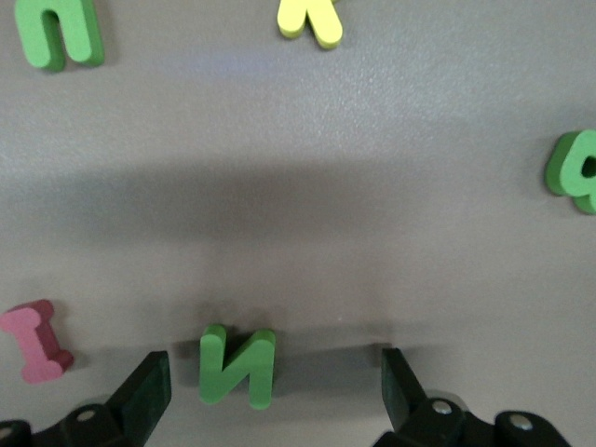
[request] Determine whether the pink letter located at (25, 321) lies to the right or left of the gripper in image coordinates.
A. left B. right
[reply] A.
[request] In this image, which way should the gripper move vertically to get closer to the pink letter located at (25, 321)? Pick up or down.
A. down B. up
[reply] B.
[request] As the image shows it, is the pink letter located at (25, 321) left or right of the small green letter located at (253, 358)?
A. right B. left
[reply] B.
